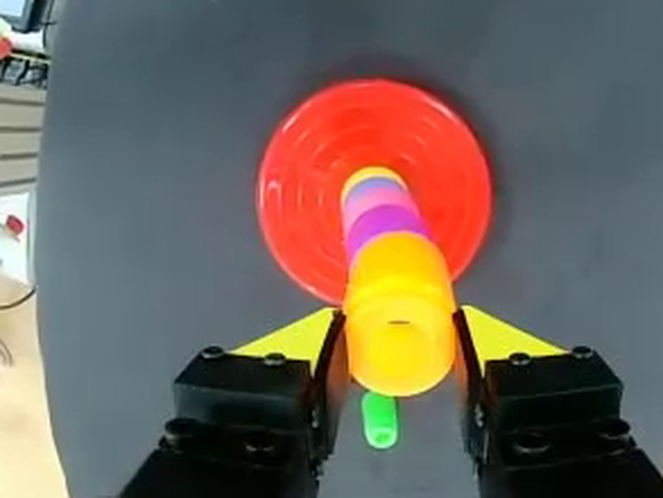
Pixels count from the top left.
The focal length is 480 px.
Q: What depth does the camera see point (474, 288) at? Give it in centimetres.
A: 37.5 centimetres, roughly.
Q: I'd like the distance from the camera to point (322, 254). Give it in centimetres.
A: Depth: 34.9 centimetres.
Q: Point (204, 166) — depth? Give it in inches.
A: I'd say 14.2 inches.
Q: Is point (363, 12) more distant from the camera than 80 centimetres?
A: no
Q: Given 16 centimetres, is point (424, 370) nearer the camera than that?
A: yes
